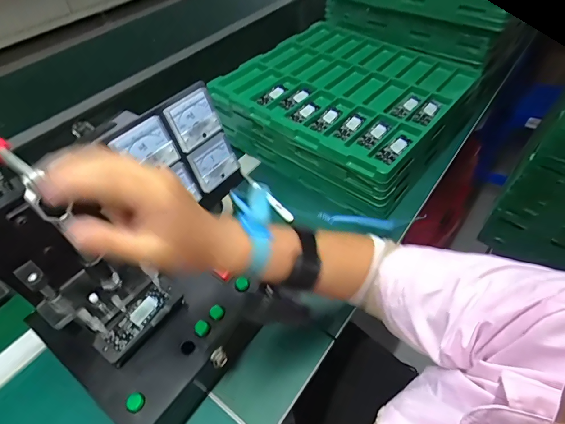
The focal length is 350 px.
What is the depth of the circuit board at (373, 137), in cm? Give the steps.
Opposite edges: (361, 145), (387, 124)
Real size ≈ 5.5 cm
Apparent size = √((387 − 361)² + (145 − 124)²) = 33 px
Distance = focal length × real size / apparent size = 350 × 5.5 / 33 = 58.3 cm
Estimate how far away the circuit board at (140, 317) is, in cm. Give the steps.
Opposite edges: (161, 288), (106, 351)
Real size ≈ 9.1 cm
Apparent size = √((161 − 106)² + (351 − 288)²) = 84 px
Distance = focal length × real size / apparent size = 350 × 9.1 / 84 = 37.9 cm
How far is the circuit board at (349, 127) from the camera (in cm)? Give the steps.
Opposite edges: (338, 138), (360, 116)
Real size ≈ 5.3 cm
Apparent size = √((360 − 338)² + (138 − 116)²) = 31 px
Distance = focal length × real size / apparent size = 350 × 5.3 / 31 = 59.8 cm
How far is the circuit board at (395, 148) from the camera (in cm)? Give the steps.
Opposite edges: (381, 160), (406, 137)
Real size ≈ 5.4 cm
Apparent size = √((406 − 381)² + (160 − 137)²) = 34 px
Distance = focal length × real size / apparent size = 350 × 5.4 / 34 = 55.6 cm
